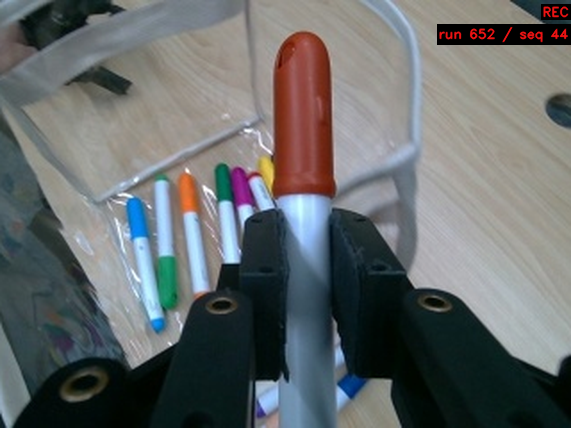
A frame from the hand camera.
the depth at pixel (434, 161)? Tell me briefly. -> Somewhere near 409 millimetres.
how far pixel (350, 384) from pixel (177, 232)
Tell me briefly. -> Looks like 207 millimetres.
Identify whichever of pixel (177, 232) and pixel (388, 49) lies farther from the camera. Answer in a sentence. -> It's pixel (388, 49).
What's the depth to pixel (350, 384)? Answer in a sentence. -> It's roughly 307 millimetres from the lens.
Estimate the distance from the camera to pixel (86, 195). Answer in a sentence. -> The depth is 387 millimetres.
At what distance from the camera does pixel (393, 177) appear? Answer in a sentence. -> Its depth is about 168 millimetres.
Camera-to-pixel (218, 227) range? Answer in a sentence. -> That's 379 millimetres.
